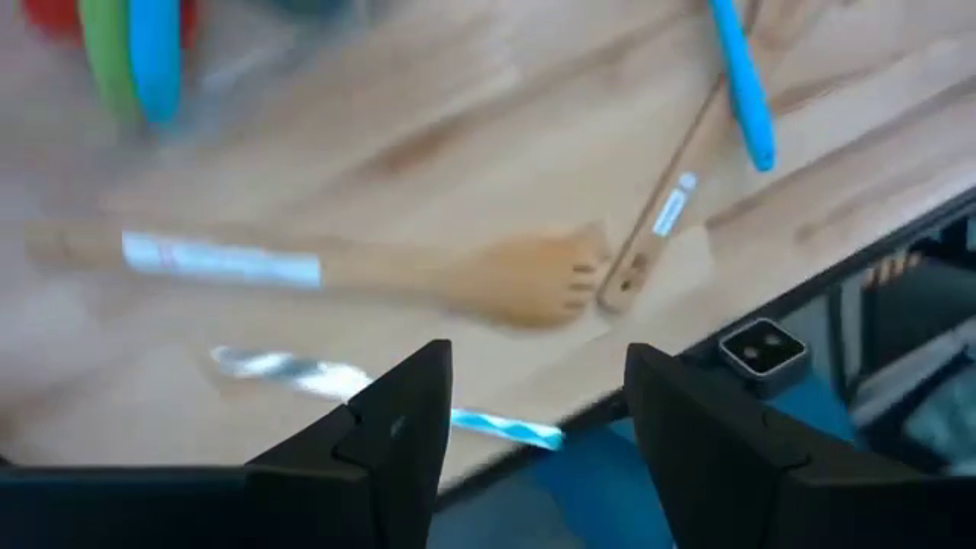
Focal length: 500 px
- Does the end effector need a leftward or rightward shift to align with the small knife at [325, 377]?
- Left.
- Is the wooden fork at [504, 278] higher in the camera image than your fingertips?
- Yes.
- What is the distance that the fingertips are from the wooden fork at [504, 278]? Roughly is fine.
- About 19 centimetres.
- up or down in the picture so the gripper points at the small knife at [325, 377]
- Down.
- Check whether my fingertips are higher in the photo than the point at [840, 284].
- No.
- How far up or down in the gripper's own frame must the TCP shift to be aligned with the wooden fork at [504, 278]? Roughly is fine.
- Down: 5 centimetres.
